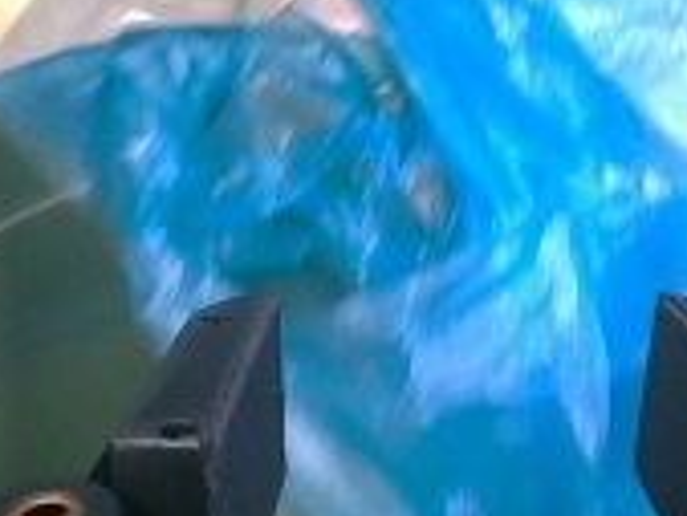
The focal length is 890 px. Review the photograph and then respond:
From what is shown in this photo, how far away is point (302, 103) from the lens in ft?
0.60

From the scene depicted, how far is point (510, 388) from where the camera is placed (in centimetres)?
16.0

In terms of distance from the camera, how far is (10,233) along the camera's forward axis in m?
0.20

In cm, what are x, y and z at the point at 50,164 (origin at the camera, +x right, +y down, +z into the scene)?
(-6.0, -1.9, 18.5)

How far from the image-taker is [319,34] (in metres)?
0.19

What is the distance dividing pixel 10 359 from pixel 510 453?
12.7cm

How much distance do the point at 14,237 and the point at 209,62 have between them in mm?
60

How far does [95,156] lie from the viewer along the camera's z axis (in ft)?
0.60

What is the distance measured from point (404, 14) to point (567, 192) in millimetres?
48

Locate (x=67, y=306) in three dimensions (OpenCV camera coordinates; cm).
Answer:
(-6.8, 1.2, 22.0)

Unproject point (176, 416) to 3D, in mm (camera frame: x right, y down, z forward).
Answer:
(-14, 14, 77)

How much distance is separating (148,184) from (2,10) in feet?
1.18

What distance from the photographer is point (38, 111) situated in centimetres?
18.1

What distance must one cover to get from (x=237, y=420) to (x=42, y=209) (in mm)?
134

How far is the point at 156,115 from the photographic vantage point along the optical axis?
0.18 metres

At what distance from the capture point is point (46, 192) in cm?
19.9

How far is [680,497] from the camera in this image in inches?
3.66
